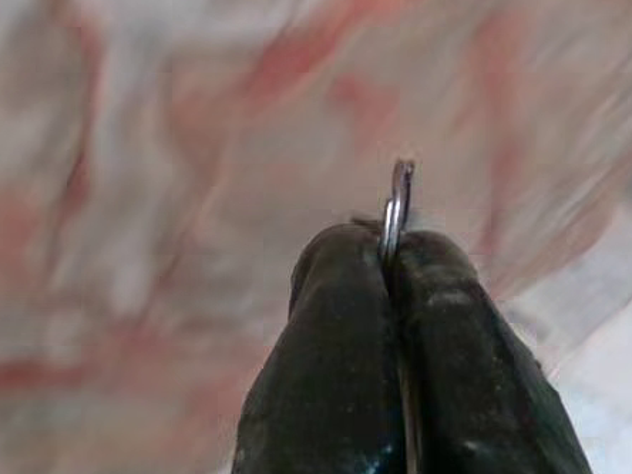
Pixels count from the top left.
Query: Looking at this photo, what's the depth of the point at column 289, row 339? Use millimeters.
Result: 65mm
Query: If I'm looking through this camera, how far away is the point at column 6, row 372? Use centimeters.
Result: 25.3cm
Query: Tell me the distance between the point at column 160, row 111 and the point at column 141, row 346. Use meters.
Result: 0.140m
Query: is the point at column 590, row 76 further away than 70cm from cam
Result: no
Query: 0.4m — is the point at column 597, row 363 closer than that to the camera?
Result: no
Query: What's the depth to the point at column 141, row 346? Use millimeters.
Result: 286mm
